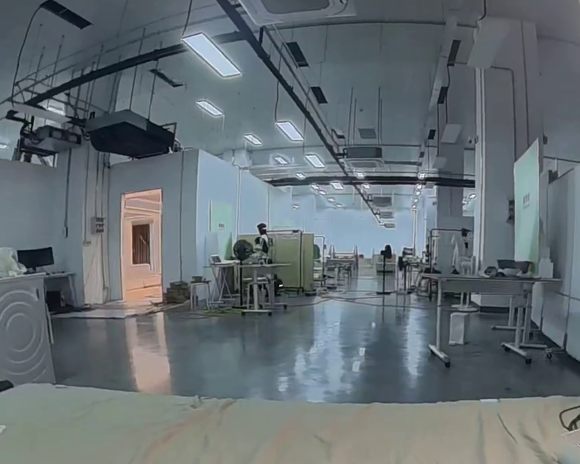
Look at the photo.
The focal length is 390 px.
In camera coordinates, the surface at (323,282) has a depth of 694.6 cm.
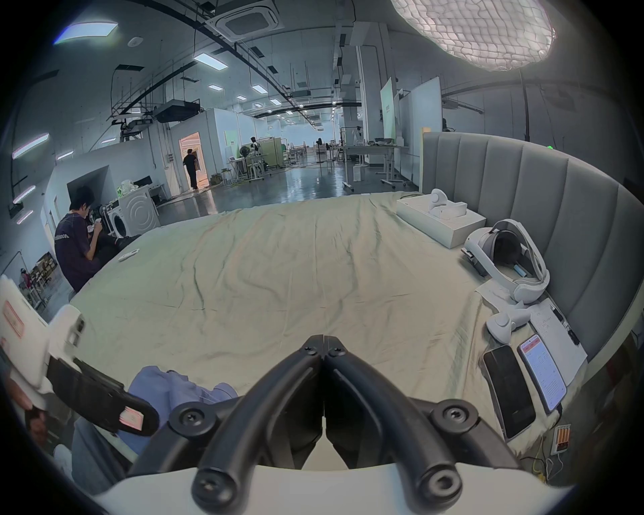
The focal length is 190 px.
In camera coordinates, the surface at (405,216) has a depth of 64.6 cm.
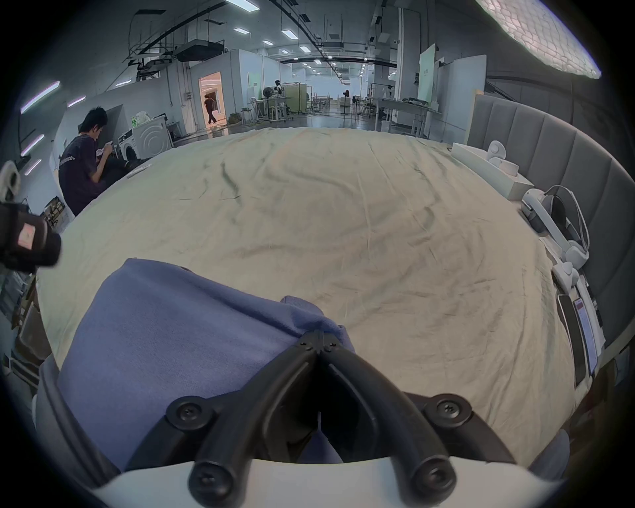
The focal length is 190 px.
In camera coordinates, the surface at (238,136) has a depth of 75.4 cm.
